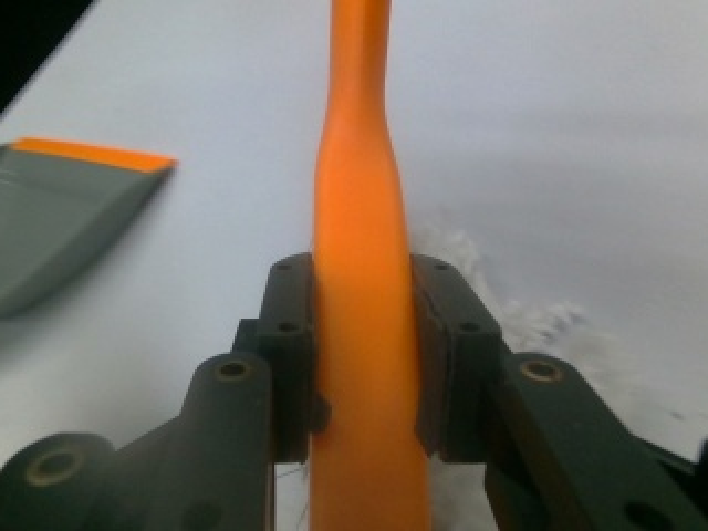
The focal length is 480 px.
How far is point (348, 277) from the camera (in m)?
0.091
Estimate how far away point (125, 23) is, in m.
0.405
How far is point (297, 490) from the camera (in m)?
0.165
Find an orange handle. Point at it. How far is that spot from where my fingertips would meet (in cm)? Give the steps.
Where the fingertips would meet: pixel (355, 292), depth ≈ 11.2 cm
Orange handle: pixel (368, 494), depth ≈ 7.7 cm
Forward = object depth - fingertip depth = 7.7 - 11.2 = -3.5 cm
Right of the fingertips ≈ -0.1 cm
Down from the fingertips ≈ 3.0 cm
Straight-line distance = sqrt(forward^2 + right^2 + down^2) = sqrt((-3.5)^2 + (-0.1)^2 + 3.0^2) = 4.6 cm
